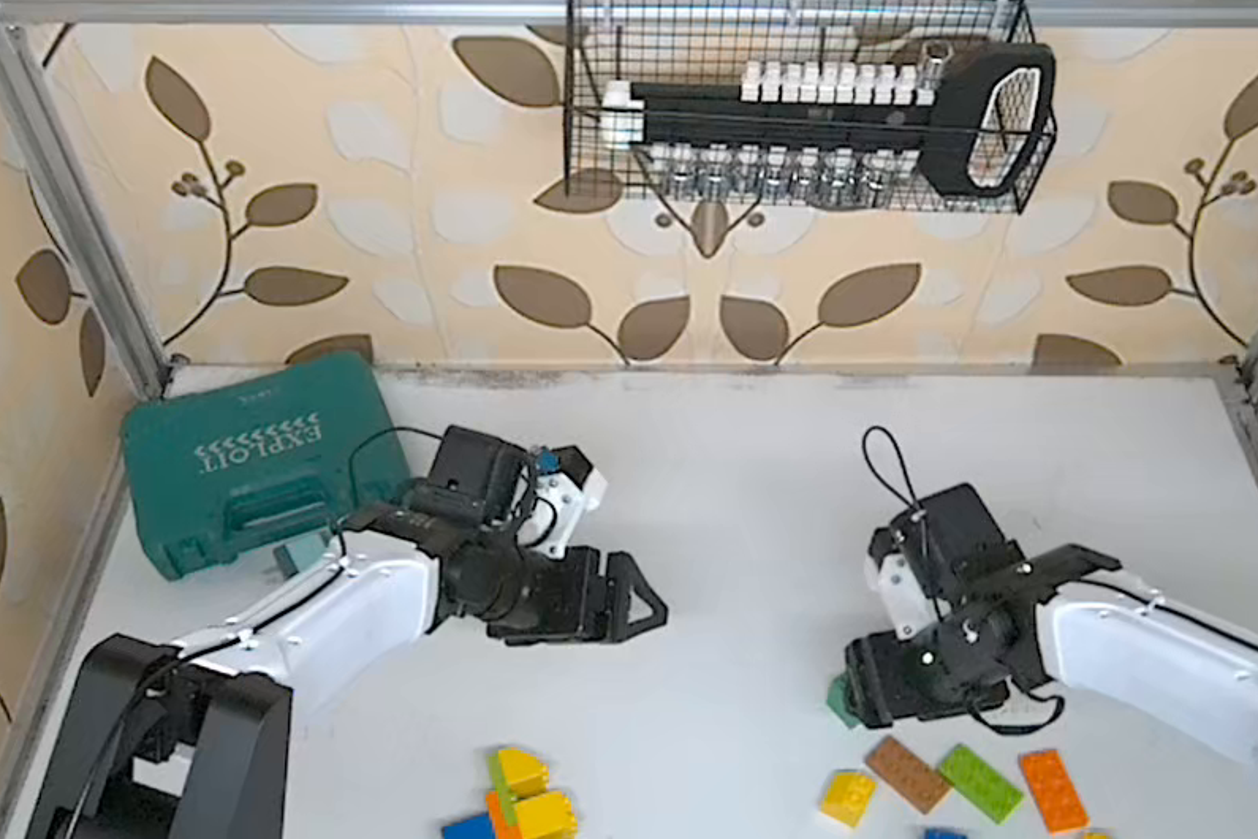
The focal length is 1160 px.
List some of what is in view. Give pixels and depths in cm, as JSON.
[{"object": "yellow lego brick on assembly", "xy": [548, 820], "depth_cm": 89.6}, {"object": "green plastic tool case", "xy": [223, 475], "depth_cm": 108.9}, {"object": "orange lego plate", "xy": [1060, 804], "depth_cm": 92.2}, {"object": "black white tool in basket", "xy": [801, 129], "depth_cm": 86.1}]
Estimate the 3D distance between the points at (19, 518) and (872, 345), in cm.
83.8
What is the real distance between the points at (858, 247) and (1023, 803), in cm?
53.8
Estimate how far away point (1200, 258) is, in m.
1.151
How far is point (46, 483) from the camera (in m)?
1.075
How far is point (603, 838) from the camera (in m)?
0.913
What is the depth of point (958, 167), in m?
0.876
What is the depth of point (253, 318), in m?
1.212
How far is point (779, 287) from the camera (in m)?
1.186
